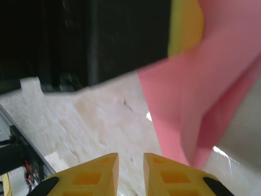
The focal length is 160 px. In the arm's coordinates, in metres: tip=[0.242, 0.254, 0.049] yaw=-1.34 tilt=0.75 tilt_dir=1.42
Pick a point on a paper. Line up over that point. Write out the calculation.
Paper: pixel (191, 106)
Going straight down, the gripper lands at: (165, 137)
Gap right in the picture ≈ 0.019 m
Gap up in the picture ≈ 0.027 m
Picture right, in the arm's axes = (cos(yaw), sin(yaw)) = (cos(-1.34), sin(-1.34)) = (0.229, -0.973)
Picture up, in the arm's axes = (-sin(yaw), cos(yaw)) = (0.973, 0.229)
Move = gap right · picture right + gap up · picture up = 0.019 · (0.229, -0.973) + 0.027 · (0.973, 0.229) = (0.031, -0.012) m
Goal = tip + move = (0.242, 0.254) + (0.031, -0.012) = (0.273, 0.242) m
Distance to move = √(0.031² + (-0.012)²) = 0.033 m
Lined up already (within 0.02 m)? 0.033 ≥ 0.02, so no
